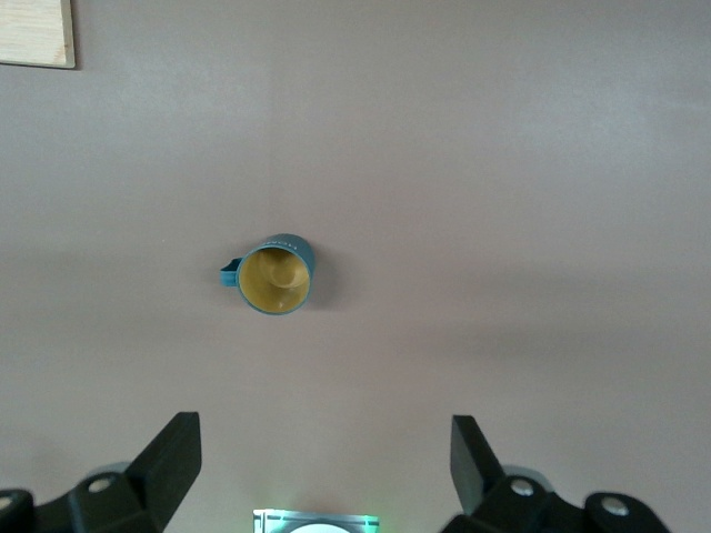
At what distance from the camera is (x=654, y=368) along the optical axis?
1.984ft

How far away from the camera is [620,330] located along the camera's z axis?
1.940ft

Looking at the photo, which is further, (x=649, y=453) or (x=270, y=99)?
(x=649, y=453)

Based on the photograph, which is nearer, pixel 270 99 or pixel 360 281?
pixel 270 99

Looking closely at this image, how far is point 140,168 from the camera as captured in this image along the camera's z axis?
54.6 centimetres

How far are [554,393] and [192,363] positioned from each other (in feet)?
1.709

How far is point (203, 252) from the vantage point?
22.52 inches

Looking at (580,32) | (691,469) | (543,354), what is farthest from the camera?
(691,469)

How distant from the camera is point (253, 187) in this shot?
55.1cm

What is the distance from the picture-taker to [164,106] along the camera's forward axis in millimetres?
527

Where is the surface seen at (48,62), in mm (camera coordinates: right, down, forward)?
(-368, -244, 506)

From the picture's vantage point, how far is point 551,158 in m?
0.538

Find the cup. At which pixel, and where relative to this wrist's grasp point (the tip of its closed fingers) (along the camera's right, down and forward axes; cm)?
[274, 277], offset (-9.8, -4.8, 40.1)

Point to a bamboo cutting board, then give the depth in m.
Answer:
(36, 31), 0.498 m

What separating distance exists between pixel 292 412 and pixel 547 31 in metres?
0.598

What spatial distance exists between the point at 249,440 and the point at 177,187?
1.244 ft

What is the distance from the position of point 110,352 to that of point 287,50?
18.72 inches

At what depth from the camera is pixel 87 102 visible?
0.527 m

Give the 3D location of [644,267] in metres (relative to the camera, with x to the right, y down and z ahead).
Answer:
(0.383, -0.002, 0.570)
